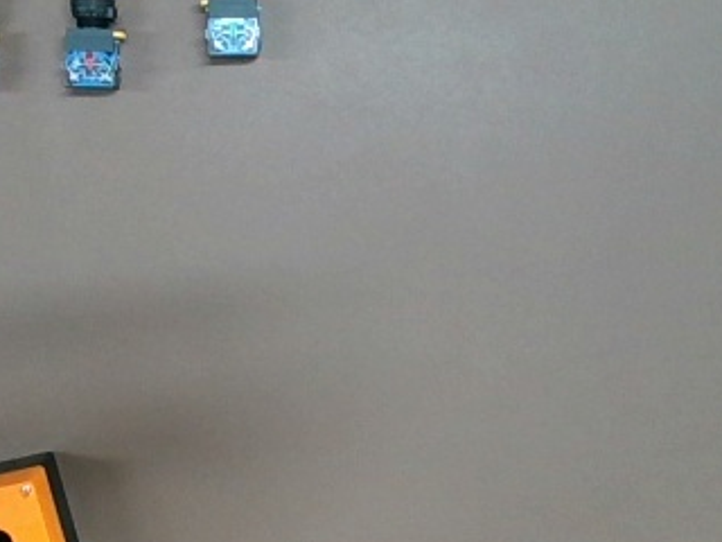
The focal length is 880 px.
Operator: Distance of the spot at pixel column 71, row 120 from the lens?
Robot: 598 millimeters
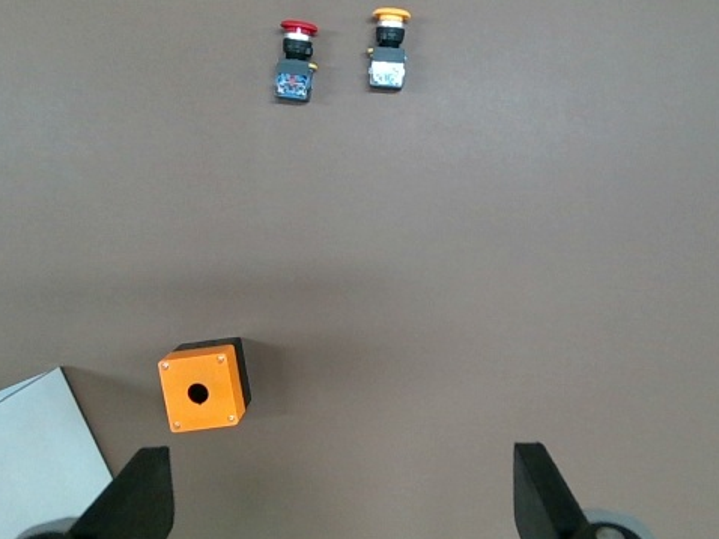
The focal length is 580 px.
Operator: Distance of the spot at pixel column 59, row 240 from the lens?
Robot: 654 millimeters
